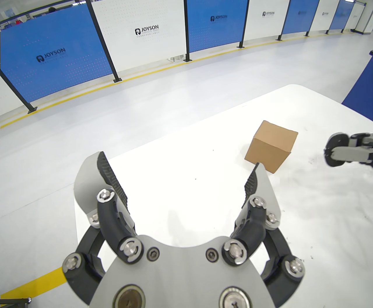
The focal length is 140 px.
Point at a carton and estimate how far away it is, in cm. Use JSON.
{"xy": [271, 150], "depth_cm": 31.3}
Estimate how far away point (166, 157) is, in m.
0.401
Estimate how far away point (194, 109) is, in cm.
165.2
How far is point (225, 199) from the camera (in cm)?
31.4
